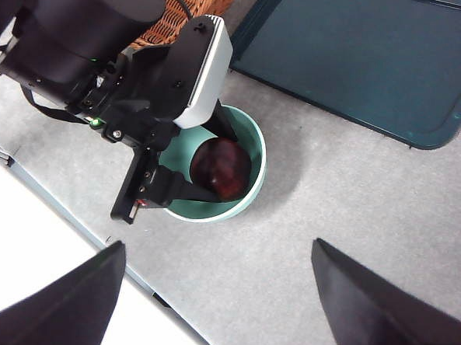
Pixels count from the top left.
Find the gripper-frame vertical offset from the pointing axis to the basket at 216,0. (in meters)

0.106 up

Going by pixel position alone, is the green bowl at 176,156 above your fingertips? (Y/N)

Y

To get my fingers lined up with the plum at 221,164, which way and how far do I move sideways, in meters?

0.003 to the right

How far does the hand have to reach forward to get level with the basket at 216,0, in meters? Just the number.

0.363

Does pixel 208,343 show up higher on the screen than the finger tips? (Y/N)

N

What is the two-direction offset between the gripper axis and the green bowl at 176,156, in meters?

0.044 to the left / 0.050 down

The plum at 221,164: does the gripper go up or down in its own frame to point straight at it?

down

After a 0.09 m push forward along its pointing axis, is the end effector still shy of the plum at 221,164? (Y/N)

Y

